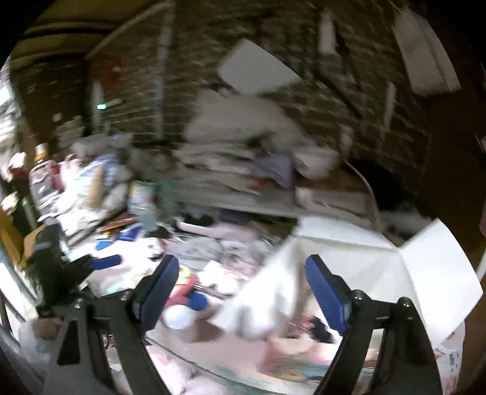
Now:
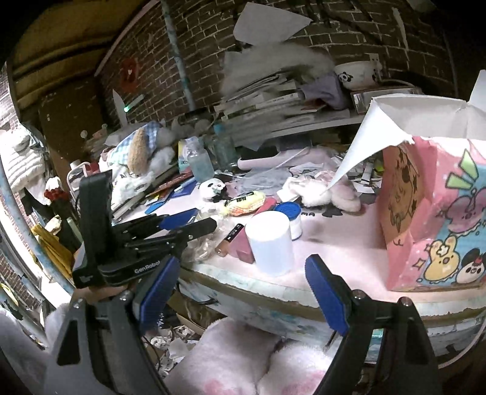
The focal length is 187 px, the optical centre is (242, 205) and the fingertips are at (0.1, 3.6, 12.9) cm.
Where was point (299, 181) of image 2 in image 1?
[218, 273]
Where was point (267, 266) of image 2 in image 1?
[178, 335]
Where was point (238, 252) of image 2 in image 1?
[161, 321]
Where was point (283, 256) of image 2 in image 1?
[188, 336]
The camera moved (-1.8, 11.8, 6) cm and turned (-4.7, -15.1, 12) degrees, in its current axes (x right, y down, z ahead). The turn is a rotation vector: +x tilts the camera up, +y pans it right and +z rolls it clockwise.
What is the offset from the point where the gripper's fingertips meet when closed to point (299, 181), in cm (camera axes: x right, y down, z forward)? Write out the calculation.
In image 1: (218, 273)
Lens distortion: too large to triangulate
Depth by eye ≈ 24.6 cm
Right of the camera ≈ 7.8 cm
Down from the camera ≈ -3.3 cm
From the fingertips = (right, down, depth) − fingertips = (7.8, -3.3, 24.6) − (0.1, 3.6, 12.9) = (7.7, -6.9, 11.7) cm
Between the fingers? no
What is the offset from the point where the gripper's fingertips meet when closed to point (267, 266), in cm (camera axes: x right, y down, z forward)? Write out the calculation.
In image 1: (178, 335)
Lens distortion: too large to triangulate
Depth by eye ≈ 16.5 cm
Right of the camera ≈ 2.3 cm
Down from the camera ≈ 5.6 cm
From the fingertips = (right, down, depth) − fingertips = (2.3, 5.6, 16.5) − (0.1, 3.6, 12.9) = (2.2, 2.0, 3.6) cm
Between the fingers? no
